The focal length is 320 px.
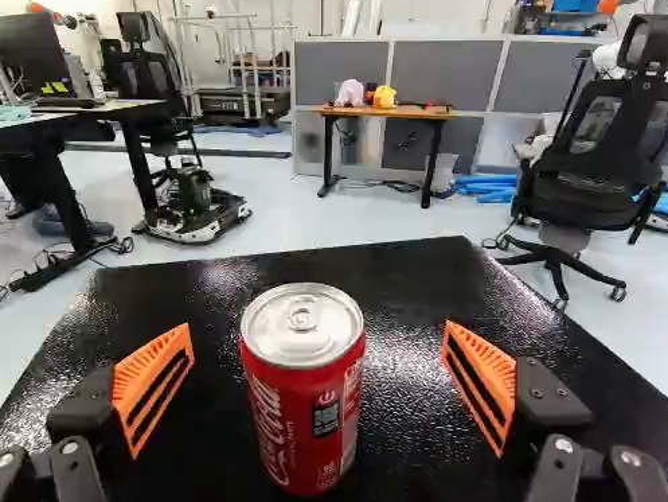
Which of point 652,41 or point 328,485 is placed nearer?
point 328,485

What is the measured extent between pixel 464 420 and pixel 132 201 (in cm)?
306.8

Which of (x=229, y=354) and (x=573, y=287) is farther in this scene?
(x=573, y=287)

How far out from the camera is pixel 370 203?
2717mm

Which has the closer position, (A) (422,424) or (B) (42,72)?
(A) (422,424)

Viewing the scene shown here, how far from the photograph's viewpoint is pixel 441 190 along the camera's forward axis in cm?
290.9

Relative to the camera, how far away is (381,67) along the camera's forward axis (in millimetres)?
2708

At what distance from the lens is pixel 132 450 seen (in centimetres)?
11.8

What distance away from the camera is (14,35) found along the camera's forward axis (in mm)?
1480

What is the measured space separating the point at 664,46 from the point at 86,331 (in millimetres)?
1719

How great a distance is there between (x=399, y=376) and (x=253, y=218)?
2274 mm

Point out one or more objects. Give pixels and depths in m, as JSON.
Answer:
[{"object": "small wooden table", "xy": [389, 111], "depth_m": 2.379}, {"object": "red drink can", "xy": [305, 389], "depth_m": 0.127}, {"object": "office chair", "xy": [597, 147], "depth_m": 1.401}, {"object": "low wheeled machine", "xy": [191, 205], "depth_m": 2.068}]

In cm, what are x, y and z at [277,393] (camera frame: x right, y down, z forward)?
(-2.3, 5.9, 12.9)

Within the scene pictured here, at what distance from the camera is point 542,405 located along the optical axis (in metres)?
0.12

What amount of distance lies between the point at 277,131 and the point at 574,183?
4437mm

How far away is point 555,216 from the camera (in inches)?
63.95

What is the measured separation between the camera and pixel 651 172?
1.39 m

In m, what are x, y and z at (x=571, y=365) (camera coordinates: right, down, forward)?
(0.188, 0.091, 0.260)
